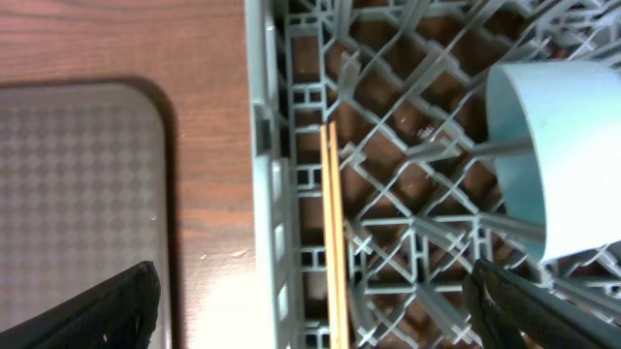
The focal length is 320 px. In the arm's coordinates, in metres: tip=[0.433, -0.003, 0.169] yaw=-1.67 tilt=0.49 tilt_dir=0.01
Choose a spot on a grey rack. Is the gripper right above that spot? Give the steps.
Grey rack: at (570, 29)
Spot straight below the gripper: (320, 226)
Error right in the image ≈ 0.197 m
Error up in the image ≈ 0.158 m
Image right, in the arm's axes = (cos(yaw), sin(yaw)) = (cos(-1.67), sin(-1.67)) = (-0.099, -0.995)
Image up, in the arm's axes = (-sin(yaw), cos(yaw)) = (0.995, -0.099)
Move = error right · image right + error up · image up = 0.197 · (-0.099, -0.995) + 0.158 · (0.995, -0.099) = (0.138, -0.212) m
New position = tip + move = (0.433, -0.003) + (0.138, -0.212) = (0.571, -0.215) m
Distance to move = √(0.138² + (-0.212)²) = 0.253 m
Lined up (within 0.02 m)? 0.253 ≥ 0.02, so no
